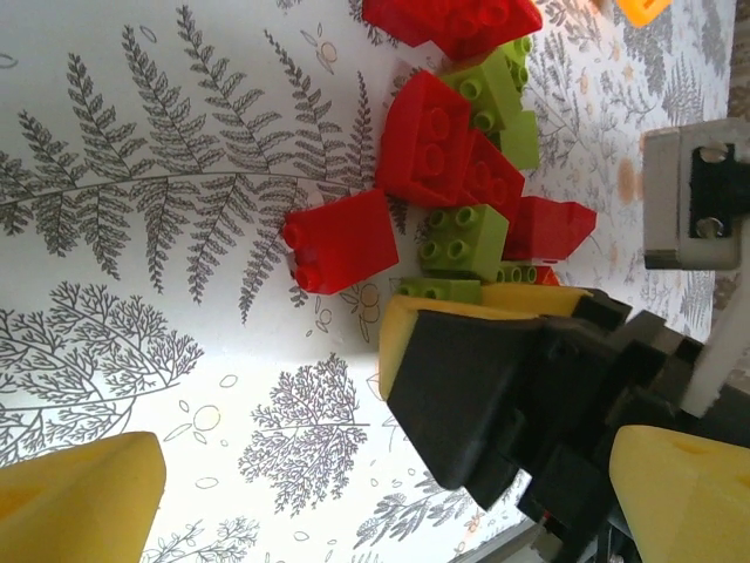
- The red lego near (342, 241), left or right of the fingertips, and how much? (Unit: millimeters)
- Left 16 mm
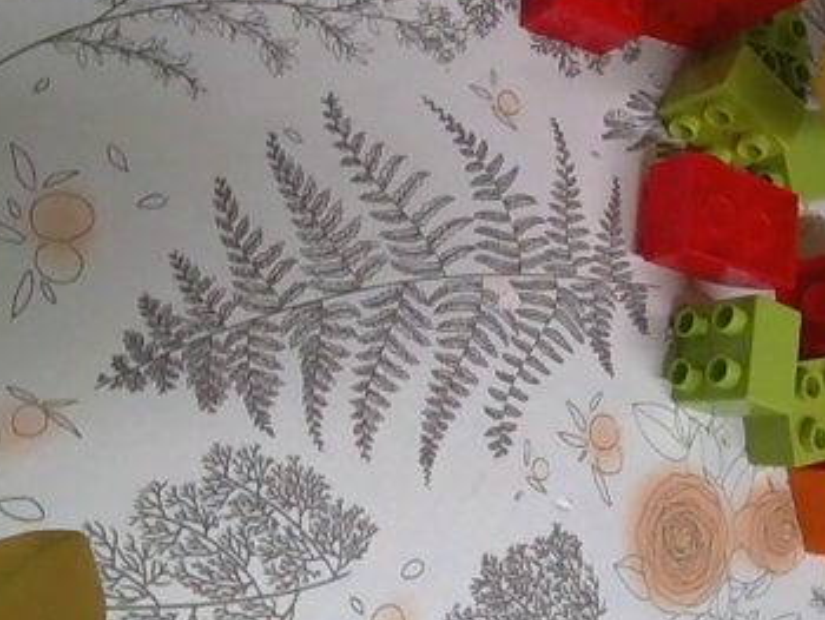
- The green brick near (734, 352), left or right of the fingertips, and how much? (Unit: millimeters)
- Right 67 mm
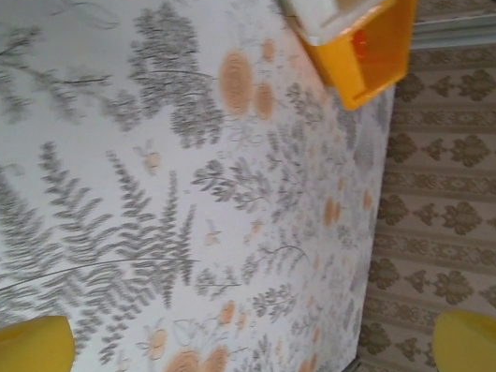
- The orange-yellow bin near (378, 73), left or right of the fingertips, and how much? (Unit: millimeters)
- Right 138 mm
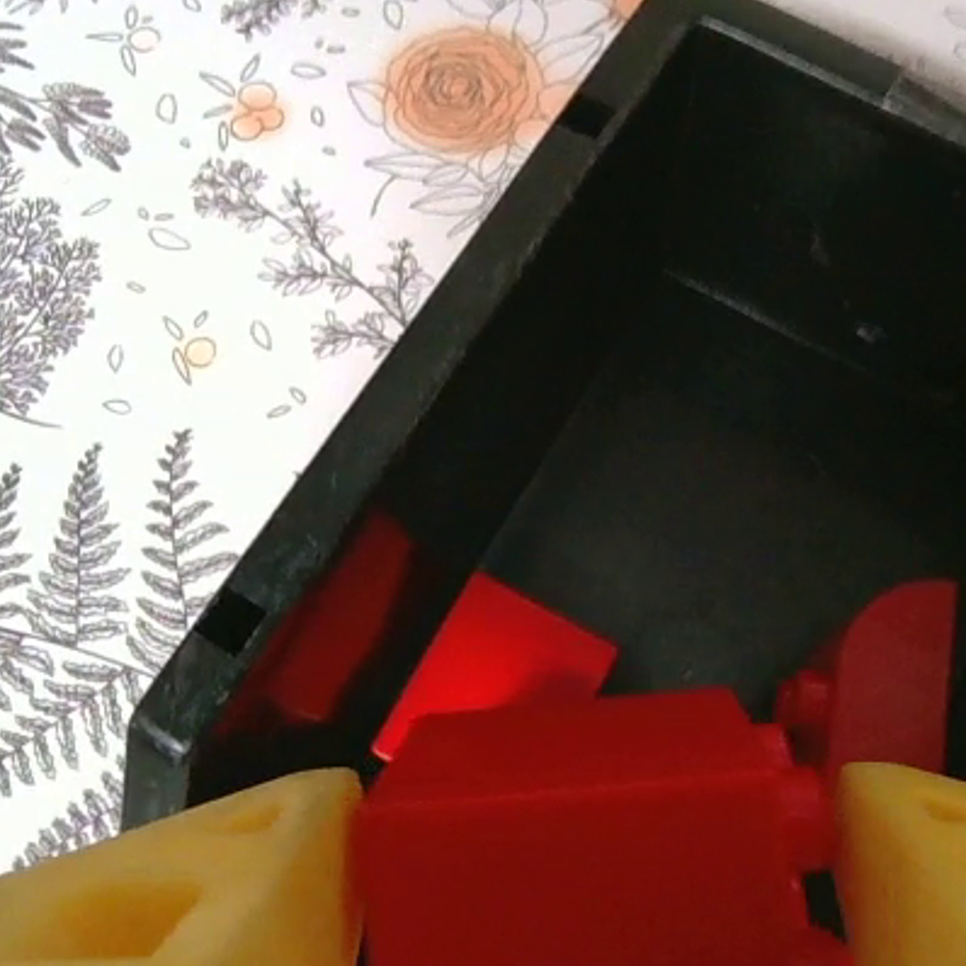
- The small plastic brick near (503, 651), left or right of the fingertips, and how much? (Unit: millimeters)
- Left 16 mm
